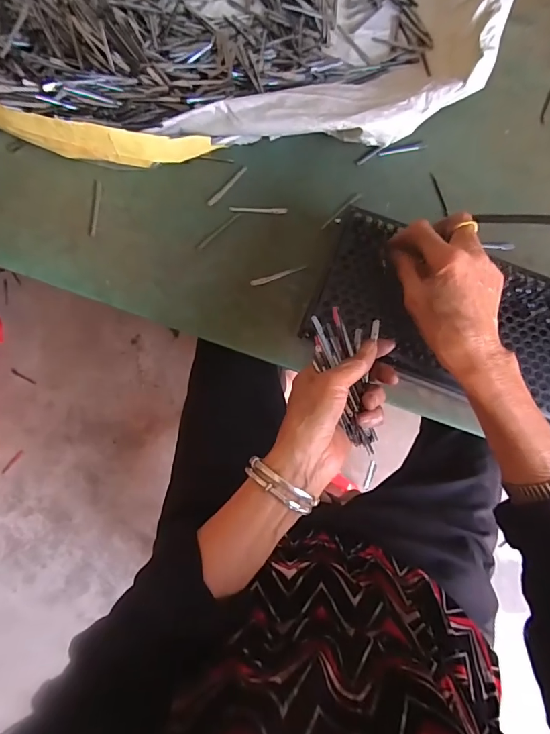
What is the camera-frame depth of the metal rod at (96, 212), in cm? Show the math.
Opposite edges: (98, 180), (92, 237)
Actual size across the line of sight ≈ 6.6 cm
Size in the image = sqrt((98 - 92)^2 + (237 - 180)^2) = 57 px
Focal length ≈ 420 px
Depth = focal length * actual size / size in the image = 420 * 6.6 / 57 = 48.6 cm
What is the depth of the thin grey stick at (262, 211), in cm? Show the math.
Opposite edges: (229, 210), (288, 211)
Actual size across the line of sight ≈ 7.0 cm
Size in the image = sqrt((288 - 229)^2 + (211 - 210)^2) = 59 px
Depth = focal length * actual size / size in the image = 420 * 7.0 / 59 = 49.8 cm
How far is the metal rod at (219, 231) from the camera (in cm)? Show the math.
Opposite edges: (197, 249), (239, 213)
Actual size across the line of sight ≈ 6.5 cm
Size in the image = sqrt((239 - 197)^2 + (249 - 213)^2) = 55 px
Depth = focal length * actual size / size in the image = 420 * 6.5 / 55 = 49.6 cm
